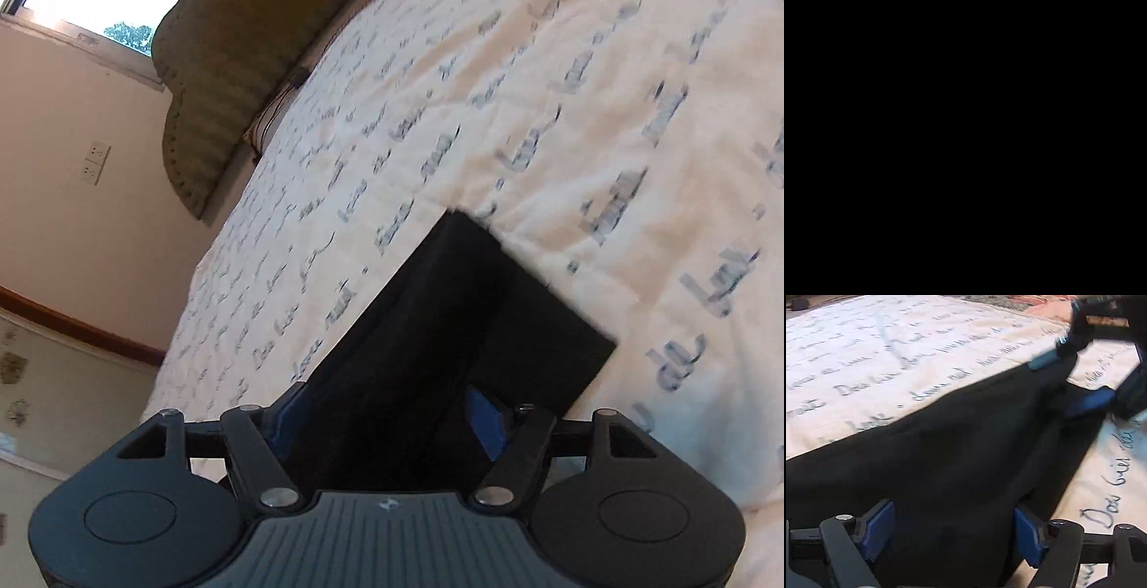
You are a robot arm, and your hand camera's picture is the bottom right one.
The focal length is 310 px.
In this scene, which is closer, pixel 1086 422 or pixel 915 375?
pixel 1086 422

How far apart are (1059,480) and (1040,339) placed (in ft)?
1.143

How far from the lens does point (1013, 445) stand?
0.685 ft

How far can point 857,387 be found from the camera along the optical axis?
0.959ft

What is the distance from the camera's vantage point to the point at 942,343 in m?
0.412

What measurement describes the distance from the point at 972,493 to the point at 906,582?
2.58 inches

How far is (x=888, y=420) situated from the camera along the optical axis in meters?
0.245

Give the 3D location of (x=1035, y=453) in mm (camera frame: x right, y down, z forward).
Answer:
(47, 8, 204)

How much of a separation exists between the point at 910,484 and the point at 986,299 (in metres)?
0.987

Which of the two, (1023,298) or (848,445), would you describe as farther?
(1023,298)

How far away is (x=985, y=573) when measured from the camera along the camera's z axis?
5.17 inches

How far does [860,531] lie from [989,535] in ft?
0.225

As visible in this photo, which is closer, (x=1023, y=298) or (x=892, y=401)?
(x=892, y=401)

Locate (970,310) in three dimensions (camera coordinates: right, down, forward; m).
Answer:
(0.011, -0.282, 0.613)

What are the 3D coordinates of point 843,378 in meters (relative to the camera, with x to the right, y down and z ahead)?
(-0.132, -0.068, 0.306)

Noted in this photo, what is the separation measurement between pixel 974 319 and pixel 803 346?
1.026ft

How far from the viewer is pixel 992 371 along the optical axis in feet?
1.117

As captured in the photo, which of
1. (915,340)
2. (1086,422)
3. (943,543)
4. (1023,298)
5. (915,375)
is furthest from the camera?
(1023,298)

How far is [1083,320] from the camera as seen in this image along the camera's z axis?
192 mm

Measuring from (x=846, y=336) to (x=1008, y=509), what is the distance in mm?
397

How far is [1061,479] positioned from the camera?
182mm

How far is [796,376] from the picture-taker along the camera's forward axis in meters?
0.308

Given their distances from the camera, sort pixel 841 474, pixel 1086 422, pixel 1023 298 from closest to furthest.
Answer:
1. pixel 841 474
2. pixel 1086 422
3. pixel 1023 298
